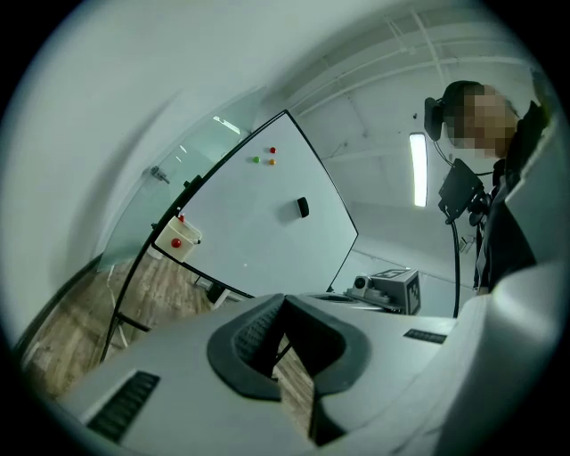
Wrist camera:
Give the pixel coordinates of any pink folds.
Not in view.
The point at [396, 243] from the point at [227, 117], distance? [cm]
Roughly 387.2 cm.
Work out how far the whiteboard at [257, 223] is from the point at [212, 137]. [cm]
Roughly 122.5 cm.
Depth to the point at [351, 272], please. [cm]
Roughly 297.1 cm.
